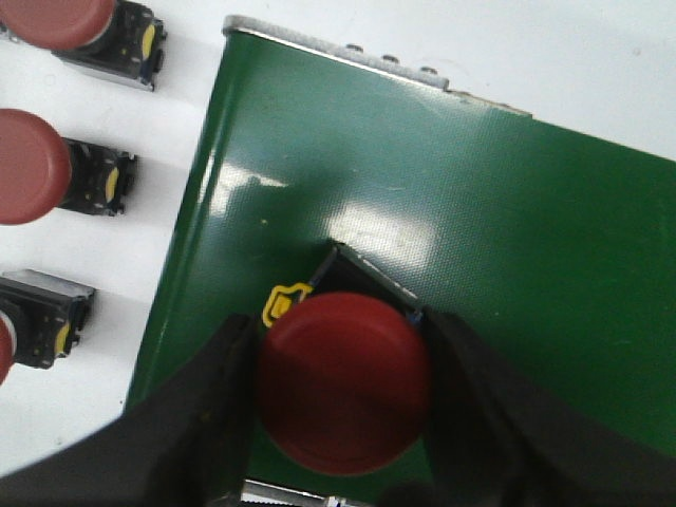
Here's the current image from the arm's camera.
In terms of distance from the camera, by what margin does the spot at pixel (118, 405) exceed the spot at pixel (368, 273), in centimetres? 10.2 cm
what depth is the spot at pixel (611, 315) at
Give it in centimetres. 19.3 cm
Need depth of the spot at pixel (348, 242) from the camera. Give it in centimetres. 18.6 cm
